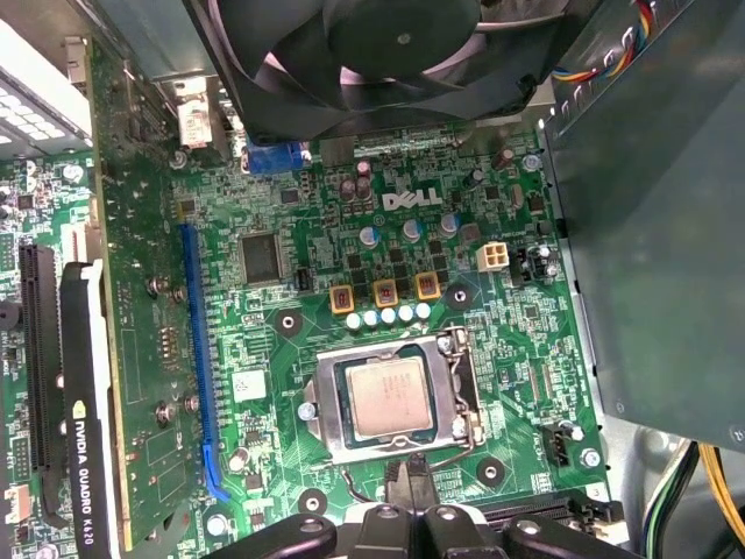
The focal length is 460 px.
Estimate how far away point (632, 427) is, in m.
0.207
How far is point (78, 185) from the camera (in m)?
0.199
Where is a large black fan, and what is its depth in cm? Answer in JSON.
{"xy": [385, 58], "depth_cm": 11.8}
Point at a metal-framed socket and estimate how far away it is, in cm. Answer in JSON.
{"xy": [325, 402], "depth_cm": 19.2}
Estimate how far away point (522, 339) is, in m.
0.201
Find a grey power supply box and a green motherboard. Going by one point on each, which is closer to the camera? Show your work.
Grey power supply box: pixel (652, 233), depth ≈ 15.8 cm
Green motherboard: pixel (489, 337), depth ≈ 20.0 cm
Comparison: 15.8 < 20.0
Closer to the camera: grey power supply box
